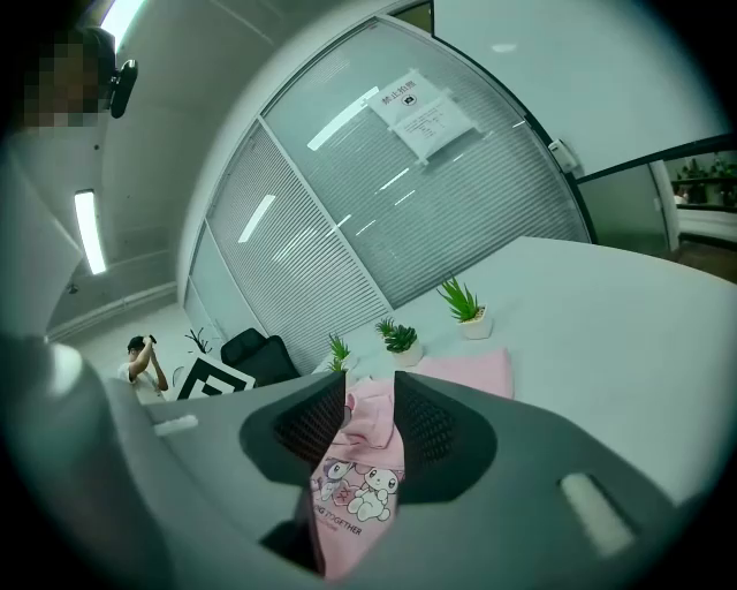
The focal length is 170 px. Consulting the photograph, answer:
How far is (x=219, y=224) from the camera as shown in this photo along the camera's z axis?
1253 mm

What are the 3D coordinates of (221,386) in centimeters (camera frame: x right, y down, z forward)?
(-12.6, 8.4, 11.1)

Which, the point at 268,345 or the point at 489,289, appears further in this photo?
the point at 268,345

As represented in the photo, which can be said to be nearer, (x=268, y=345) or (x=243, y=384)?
(x=243, y=384)

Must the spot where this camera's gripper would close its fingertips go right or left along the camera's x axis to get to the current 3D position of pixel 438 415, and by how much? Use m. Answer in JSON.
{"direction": "right", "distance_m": 0.038}

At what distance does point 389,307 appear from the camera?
0.903 metres

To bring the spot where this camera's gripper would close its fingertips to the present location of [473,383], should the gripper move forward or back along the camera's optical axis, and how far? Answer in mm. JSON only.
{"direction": "forward", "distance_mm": 94}

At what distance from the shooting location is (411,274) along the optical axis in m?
0.841

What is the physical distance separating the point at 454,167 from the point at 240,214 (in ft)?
4.804

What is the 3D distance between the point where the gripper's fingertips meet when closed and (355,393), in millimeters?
306

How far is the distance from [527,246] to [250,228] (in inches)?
62.30

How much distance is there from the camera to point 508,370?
178mm

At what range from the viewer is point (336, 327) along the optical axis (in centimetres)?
108.7

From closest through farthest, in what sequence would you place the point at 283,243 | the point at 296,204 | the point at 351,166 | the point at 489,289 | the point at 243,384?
the point at 243,384 < the point at 489,289 < the point at 351,166 < the point at 296,204 < the point at 283,243

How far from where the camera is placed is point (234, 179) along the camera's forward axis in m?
1.062

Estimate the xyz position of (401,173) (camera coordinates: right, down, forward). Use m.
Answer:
(0.153, -0.537, 0.718)

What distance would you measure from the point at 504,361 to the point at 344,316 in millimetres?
911

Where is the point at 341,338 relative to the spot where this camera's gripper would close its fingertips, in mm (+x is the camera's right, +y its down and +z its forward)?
(-168, 268, 993)

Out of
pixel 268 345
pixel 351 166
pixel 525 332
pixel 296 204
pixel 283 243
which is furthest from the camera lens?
pixel 268 345

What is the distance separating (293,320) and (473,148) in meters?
1.483

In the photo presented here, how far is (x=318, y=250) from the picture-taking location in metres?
0.971

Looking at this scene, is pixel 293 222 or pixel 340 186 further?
pixel 293 222

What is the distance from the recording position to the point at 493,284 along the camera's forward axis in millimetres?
422

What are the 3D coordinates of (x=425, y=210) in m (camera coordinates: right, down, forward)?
(0.260, -0.358, 0.735)

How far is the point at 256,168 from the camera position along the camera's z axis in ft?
3.152

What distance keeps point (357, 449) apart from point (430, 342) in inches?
10.51

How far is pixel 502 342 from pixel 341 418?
0.273 meters
